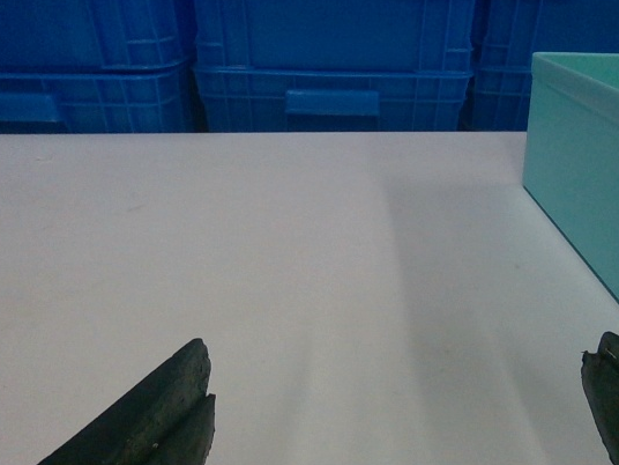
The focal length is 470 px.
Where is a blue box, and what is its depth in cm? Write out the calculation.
Position in the image: (358, 10)
Endpoints: (196, 11), (472, 11)
Apparent span = 472 - 196 = 276 px
Real span ≈ 28.3 cm
Distance = focal length · real span / apparent span = 470 · 28.3 / 276 = 48.2 cm
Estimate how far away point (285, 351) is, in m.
0.223
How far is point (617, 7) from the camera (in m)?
0.510
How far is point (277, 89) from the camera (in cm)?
51.1
